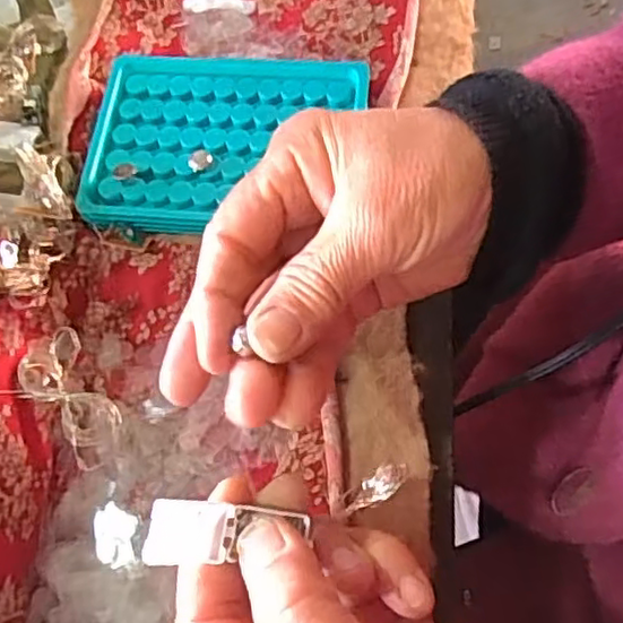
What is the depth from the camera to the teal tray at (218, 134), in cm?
35.8
